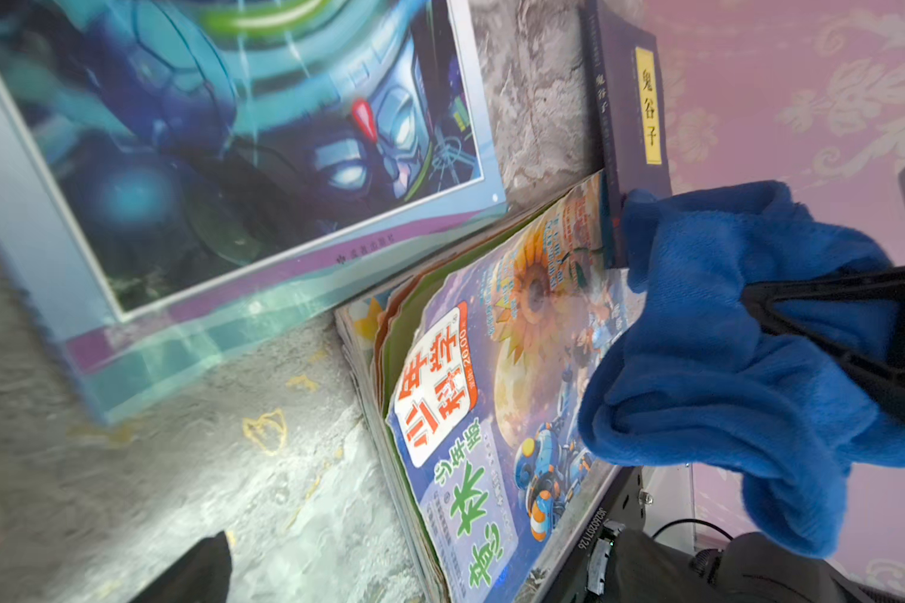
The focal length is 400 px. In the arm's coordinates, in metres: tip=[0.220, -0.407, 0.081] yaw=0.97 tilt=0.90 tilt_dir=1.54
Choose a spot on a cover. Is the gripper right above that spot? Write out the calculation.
Cover: pixel (522, 320)
Spot straight below the gripper: (286, 475)
Error right in the picture ~ 0.135 m
Error up in the picture ~ 0.049 m
Picture right, in the arm's axes = (cos(yaw), sin(yaw)) = (cos(0.97), sin(0.97)) = (0.565, 0.825)
Picture up, in the arm's axes = (-sin(yaw), cos(yaw)) = (-0.825, 0.565)
Move = error right * picture right + error up * picture up = 0.135 * (0.565, 0.825) + 0.049 * (-0.825, 0.565) = (0.036, 0.139) m
Target = tip + move = (0.220, -0.407) + (0.036, 0.139) = (0.256, -0.268) m
Length of the move = sqrt(0.036**2 + 0.139**2) = 0.144 m
Lined up (within 0.02 m)? 0.144 >= 0.02, so no
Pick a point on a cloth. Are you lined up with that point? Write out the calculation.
Cloth: pixel (701, 389)
Spot straight below the gripper: (286, 475)
Error right in the picture ~ 0.136 m
Error up in the picture ~ 0.023 m
Picture right, in the arm's axes = (cos(yaw), sin(yaw)) = (cos(0.97), sin(0.97)) = (0.565, 0.825)
Picture up, in the arm's axes = (-sin(yaw), cos(yaw)) = (-0.825, 0.565)
Move = error right * picture right + error up * picture up = 0.136 * (0.565, 0.825) + 0.023 * (-0.825, 0.565) = (0.058, 0.125) m
Target = tip + move = (0.220, -0.407) + (0.058, 0.125) = (0.278, -0.282) m
Length of the move = sqrt(0.058**2 + 0.125**2) = 0.138 m
Lined up (within 0.02 m)? 0.138 >= 0.02, so no
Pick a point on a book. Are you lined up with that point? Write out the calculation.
Book: pixel (211, 145)
Spot straight below the gripper: (286, 475)
Error right in the picture ~ -0.025 m
Error up in the picture ~ 0.100 m
Picture right, in the arm's axes = (cos(yaw), sin(yaw)) = (cos(0.97), sin(0.97)) = (0.565, 0.825)
Picture up, in the arm's axes = (-sin(yaw), cos(yaw)) = (-0.825, 0.565)
Move = error right * picture right + error up * picture up = -0.025 * (0.565, 0.825) + 0.100 * (-0.825, 0.565) = (-0.097, 0.036) m
Target = tip + move = (0.220, -0.407) + (-0.097, 0.036) = (0.123, -0.371) m
Length of the move = sqrt((-0.097)**2 + 0.036**2) = 0.103 m
Lined up (within 0.02 m)? 0.103 >= 0.02, so no
